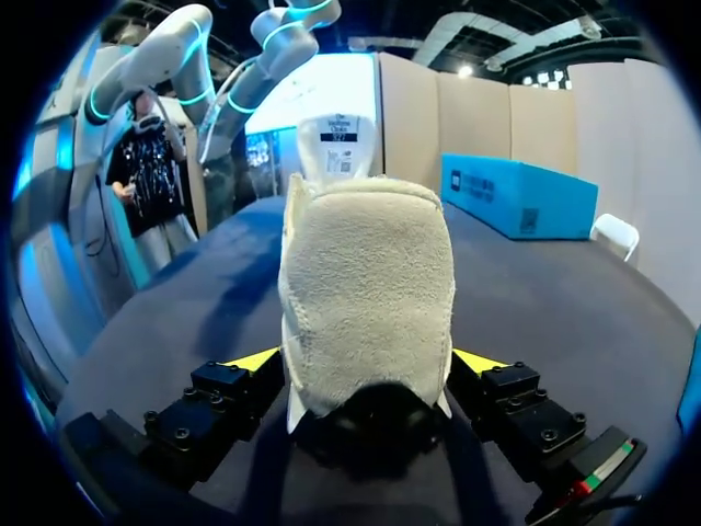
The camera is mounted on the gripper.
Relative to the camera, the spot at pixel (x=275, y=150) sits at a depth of 1.76m.
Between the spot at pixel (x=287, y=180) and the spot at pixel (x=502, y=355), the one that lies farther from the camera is the spot at pixel (x=287, y=180).
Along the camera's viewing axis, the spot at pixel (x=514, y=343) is 0.15m out.
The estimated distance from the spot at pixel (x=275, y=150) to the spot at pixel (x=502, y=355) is 2.17m.
